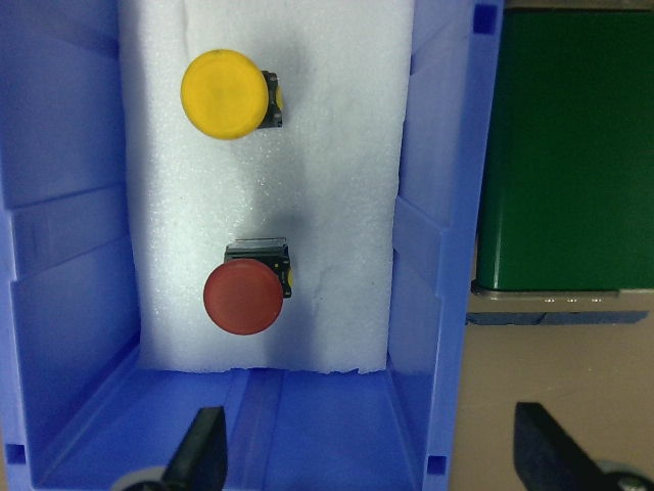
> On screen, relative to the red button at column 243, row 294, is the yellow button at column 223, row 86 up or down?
up
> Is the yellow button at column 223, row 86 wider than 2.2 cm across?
yes
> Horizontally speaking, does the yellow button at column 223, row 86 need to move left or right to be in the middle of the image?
right
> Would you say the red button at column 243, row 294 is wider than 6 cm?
no
